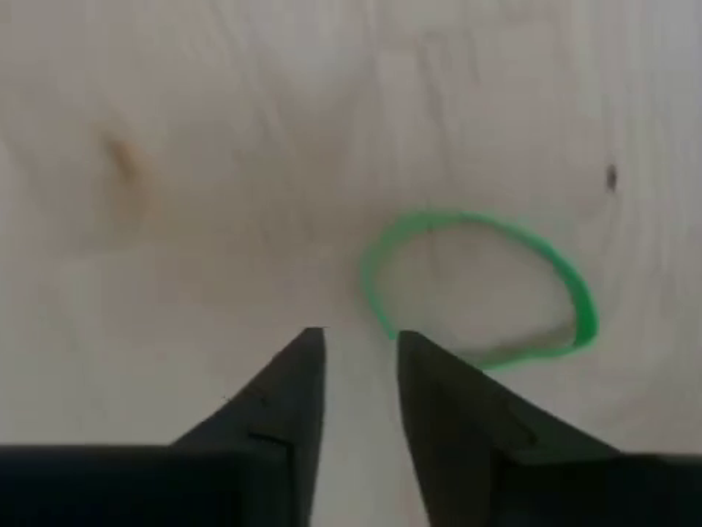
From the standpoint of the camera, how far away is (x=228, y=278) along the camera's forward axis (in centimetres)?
13.0

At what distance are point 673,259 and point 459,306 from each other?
6.6 centimetres

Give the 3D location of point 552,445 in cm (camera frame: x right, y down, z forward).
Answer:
(2.5, 2.3, 6.1)

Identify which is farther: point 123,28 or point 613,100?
point 613,100

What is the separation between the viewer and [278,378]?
0.254ft

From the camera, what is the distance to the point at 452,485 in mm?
75

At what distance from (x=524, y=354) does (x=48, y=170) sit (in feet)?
0.468

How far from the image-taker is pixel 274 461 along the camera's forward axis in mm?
43

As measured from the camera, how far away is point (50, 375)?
0.424 feet

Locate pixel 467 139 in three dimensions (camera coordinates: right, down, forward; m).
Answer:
(0.031, -0.033, 0.130)

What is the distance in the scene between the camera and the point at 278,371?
0.080m

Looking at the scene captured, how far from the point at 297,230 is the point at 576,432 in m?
0.084

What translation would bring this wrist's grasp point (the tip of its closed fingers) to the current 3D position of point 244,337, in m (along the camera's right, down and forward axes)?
(-0.034, 0.002, 0.025)

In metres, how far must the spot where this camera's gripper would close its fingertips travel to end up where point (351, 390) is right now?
0.038

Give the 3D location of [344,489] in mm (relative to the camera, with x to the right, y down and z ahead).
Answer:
(-2, 71, 149)

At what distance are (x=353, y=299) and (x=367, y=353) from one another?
0.017 meters

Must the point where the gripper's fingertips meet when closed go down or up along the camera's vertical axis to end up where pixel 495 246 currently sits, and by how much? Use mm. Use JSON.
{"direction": "up", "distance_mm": 24}

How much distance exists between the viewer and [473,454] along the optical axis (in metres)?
0.068

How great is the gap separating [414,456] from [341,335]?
0.166 feet

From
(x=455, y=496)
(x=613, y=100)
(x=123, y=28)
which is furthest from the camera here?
(x=613, y=100)

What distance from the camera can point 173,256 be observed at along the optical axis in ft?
0.415

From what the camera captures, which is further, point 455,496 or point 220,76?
point 220,76

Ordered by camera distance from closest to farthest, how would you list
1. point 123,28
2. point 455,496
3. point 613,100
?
point 455,496
point 123,28
point 613,100

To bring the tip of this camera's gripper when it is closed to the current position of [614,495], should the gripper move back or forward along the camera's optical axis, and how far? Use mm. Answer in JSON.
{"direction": "back", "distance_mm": 68}

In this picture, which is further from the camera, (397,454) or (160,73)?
(397,454)

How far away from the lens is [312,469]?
0.246 ft
